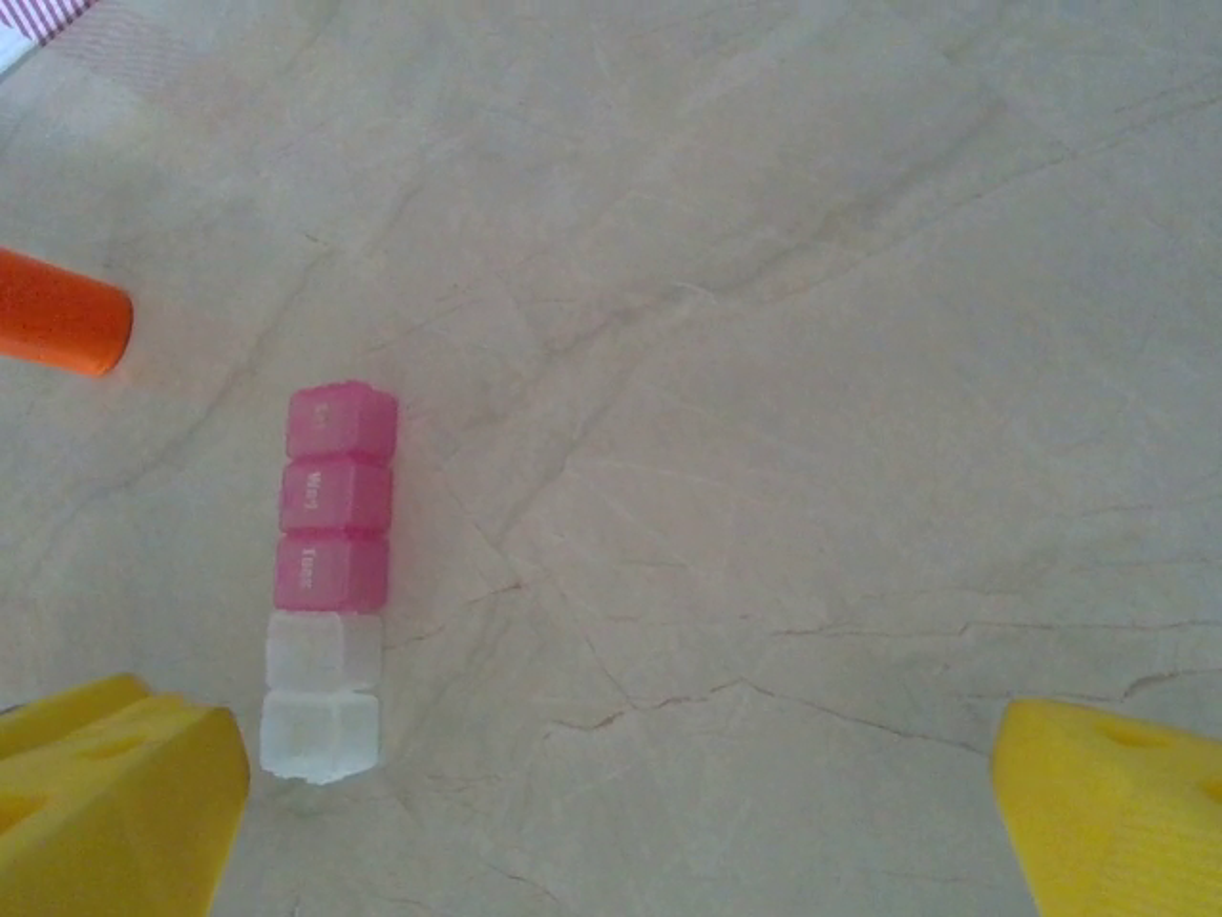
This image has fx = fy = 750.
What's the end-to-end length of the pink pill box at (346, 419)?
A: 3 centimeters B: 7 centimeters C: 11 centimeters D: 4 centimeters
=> D
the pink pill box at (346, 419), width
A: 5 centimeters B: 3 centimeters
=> B
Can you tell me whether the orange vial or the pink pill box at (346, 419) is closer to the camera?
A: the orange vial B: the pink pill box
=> B
